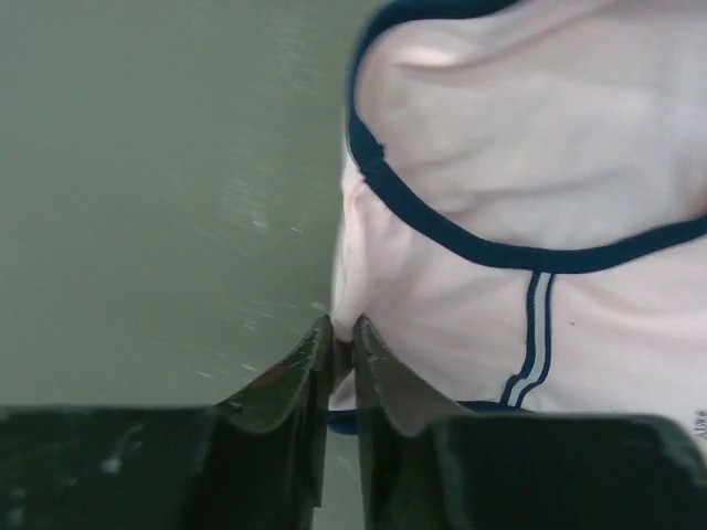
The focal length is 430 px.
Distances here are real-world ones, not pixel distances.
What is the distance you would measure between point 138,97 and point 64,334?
10.4 cm

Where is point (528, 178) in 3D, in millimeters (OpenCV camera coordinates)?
(58, -30, 142)

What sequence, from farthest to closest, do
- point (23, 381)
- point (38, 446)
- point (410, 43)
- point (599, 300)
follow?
1. point (23, 381)
2. point (599, 300)
3. point (410, 43)
4. point (38, 446)

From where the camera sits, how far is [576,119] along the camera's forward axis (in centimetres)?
13.4

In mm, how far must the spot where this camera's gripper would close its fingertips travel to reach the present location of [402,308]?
23

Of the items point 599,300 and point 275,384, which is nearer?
point 275,384

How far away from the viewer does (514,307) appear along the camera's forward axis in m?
0.154

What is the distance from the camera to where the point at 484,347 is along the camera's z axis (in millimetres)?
160

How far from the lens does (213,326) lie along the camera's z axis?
0.564 ft

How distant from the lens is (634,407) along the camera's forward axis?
164 millimetres

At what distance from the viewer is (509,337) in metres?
0.158

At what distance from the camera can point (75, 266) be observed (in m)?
0.167

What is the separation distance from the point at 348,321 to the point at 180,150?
0.083 metres

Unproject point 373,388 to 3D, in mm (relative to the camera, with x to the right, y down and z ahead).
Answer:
(4, 24, 87)

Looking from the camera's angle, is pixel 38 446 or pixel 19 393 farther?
pixel 19 393

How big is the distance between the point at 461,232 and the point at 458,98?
43 millimetres

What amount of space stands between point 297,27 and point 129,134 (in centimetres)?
6.8

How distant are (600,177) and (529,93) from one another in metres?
0.036

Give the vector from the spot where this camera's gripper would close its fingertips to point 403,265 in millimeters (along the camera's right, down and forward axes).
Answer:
(21, -21, 1)

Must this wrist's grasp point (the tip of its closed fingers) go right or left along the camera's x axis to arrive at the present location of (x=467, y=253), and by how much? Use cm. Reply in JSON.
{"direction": "right", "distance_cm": 4.3}

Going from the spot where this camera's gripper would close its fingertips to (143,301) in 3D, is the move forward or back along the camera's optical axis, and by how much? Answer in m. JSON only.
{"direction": "forward", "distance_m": 0.022}

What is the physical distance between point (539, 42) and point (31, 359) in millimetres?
229

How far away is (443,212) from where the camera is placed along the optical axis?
0.483 feet

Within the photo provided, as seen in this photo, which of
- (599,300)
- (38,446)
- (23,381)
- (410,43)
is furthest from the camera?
(23,381)

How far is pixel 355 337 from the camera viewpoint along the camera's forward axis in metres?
0.134

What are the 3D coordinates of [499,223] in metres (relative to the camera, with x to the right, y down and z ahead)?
(0.050, -0.015, 0.147)
